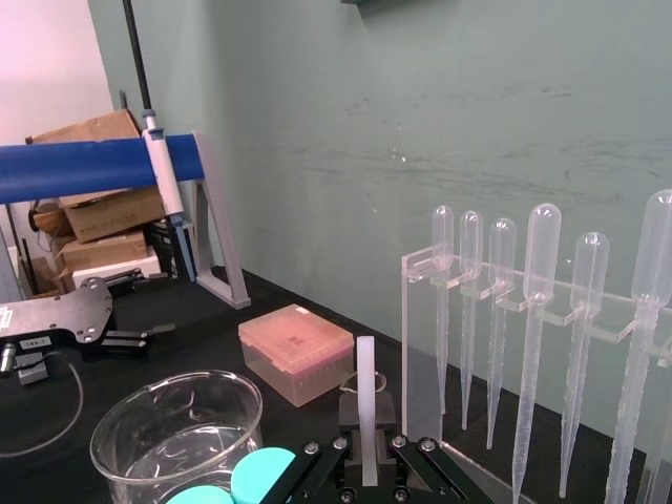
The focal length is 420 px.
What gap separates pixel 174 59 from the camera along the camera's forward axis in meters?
1.483

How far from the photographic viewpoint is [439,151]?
72.9 centimetres

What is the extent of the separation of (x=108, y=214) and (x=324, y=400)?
1.553 m

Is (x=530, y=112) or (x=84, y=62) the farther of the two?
(x=84, y=62)

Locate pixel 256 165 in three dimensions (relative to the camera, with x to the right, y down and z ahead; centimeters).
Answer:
(-24.9, -27.9, 123.4)

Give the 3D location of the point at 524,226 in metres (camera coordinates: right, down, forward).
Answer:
(0.289, -0.051, 0.646)

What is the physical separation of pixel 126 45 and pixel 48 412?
1.941m

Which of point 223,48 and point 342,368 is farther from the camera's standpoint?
point 223,48

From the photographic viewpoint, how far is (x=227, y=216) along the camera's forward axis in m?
0.656

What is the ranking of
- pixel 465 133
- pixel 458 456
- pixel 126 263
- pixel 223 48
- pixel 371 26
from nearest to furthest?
pixel 458 456 < pixel 465 133 < pixel 371 26 < pixel 223 48 < pixel 126 263

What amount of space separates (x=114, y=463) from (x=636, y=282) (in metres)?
0.290

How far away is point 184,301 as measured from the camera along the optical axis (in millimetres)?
696

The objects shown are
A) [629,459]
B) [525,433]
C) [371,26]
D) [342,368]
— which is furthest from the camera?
[371,26]

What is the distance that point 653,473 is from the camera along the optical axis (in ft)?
0.632

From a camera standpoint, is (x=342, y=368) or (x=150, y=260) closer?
(x=342, y=368)

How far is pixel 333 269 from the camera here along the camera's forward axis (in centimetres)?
107.3

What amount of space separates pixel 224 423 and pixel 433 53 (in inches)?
25.68

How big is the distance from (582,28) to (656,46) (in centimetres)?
8.9

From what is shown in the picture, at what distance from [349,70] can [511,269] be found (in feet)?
2.397

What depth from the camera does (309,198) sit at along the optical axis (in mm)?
1073

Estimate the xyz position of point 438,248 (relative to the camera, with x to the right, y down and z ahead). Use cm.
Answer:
(6.5, -0.7, 27.3)

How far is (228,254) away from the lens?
0.662 metres

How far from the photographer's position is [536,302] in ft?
0.710
